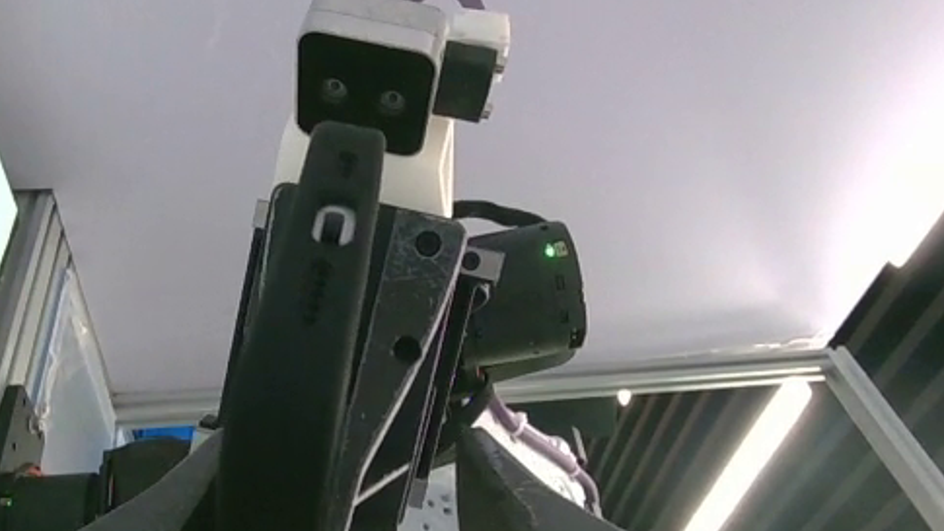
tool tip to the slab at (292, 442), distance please About 49 millimetres.
